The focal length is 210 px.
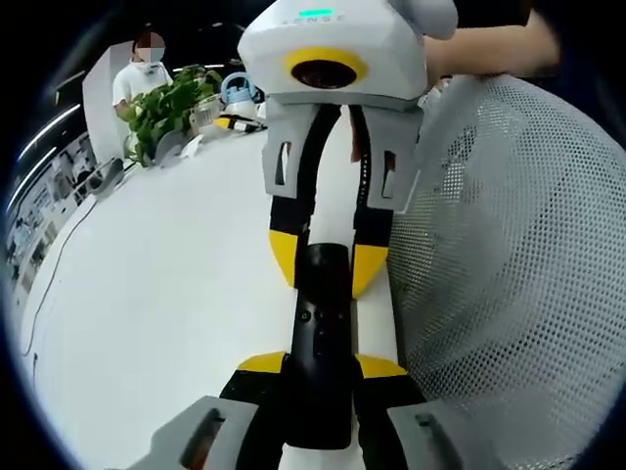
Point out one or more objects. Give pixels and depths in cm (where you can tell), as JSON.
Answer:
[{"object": "black remote control", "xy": [320, 333], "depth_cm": 11.6}, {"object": "potted plant", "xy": [166, 108]}, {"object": "white mesh basket", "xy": [518, 264]}]

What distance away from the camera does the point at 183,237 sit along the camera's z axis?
0.662ft

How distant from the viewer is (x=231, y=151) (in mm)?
394

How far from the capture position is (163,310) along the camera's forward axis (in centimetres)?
13.9

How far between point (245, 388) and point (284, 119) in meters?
0.134

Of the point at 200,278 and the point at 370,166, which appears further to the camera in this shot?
the point at 200,278

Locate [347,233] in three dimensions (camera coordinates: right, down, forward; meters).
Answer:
(0.023, -0.019, 0.205)

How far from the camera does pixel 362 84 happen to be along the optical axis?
64 millimetres

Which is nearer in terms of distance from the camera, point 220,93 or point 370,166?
point 370,166

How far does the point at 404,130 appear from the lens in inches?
3.52

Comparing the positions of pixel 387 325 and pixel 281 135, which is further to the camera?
pixel 387 325

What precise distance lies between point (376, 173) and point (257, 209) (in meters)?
0.169

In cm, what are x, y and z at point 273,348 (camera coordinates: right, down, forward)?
(-3.5, 6.5, 12.8)

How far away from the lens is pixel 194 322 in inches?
5.33

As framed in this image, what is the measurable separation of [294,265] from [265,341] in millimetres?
57

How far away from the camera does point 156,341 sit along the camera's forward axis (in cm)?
11.9

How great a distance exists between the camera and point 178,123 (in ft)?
1.236

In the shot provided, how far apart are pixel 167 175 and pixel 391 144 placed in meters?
0.477
